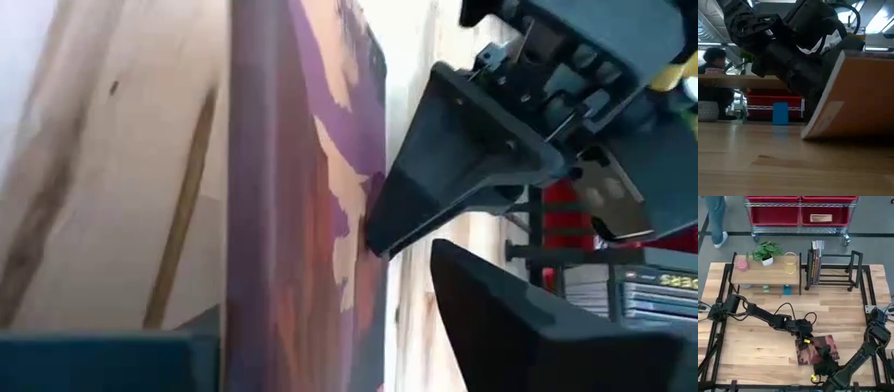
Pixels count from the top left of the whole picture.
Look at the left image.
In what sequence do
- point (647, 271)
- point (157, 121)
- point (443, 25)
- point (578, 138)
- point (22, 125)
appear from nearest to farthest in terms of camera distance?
1. point (22, 125)
2. point (157, 121)
3. point (578, 138)
4. point (443, 25)
5. point (647, 271)

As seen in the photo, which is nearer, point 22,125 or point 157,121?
point 22,125

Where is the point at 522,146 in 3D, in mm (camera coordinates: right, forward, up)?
(60, 122, 17)

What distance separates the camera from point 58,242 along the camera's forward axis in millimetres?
78

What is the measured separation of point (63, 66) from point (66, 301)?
53 mm

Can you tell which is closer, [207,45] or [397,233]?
[207,45]

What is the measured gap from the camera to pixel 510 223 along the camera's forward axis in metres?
0.470

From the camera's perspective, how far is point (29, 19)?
2.96 inches

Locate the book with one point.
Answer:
(306, 207)

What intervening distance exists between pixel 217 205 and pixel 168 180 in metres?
0.017

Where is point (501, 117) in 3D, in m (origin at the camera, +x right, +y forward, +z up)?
(0.053, 0.124, 0.027)

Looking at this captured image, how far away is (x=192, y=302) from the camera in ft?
0.336

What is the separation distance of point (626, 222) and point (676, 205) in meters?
0.017

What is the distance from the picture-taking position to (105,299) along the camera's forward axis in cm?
8.4

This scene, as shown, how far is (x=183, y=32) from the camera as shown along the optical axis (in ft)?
0.339

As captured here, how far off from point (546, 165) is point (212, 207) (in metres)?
0.111

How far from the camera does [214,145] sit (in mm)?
111

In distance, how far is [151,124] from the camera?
95 millimetres
